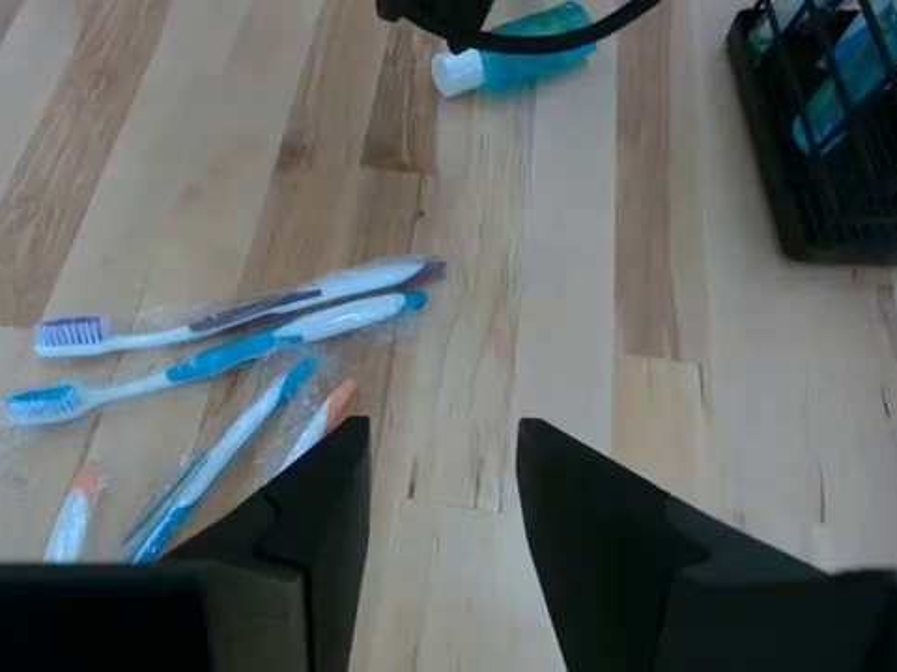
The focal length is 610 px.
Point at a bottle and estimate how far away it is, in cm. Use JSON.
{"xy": [468, 71], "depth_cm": 32.0}
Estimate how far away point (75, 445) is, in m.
0.257
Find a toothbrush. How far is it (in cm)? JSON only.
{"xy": [53, 404], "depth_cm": 24.9}
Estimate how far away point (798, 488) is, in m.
0.250
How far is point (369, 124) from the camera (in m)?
0.326
